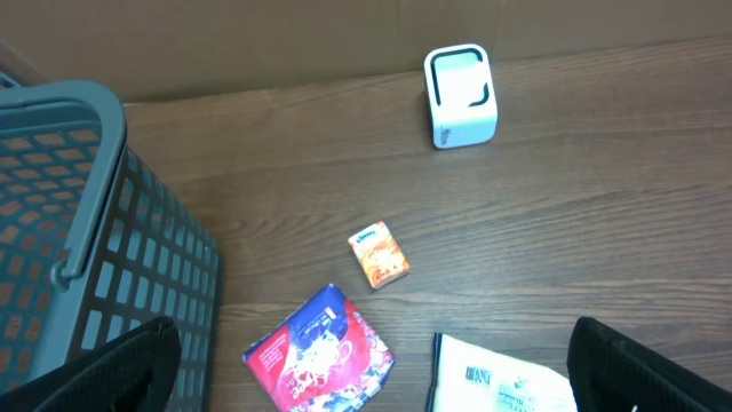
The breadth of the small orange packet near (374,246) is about 5 centimeters.
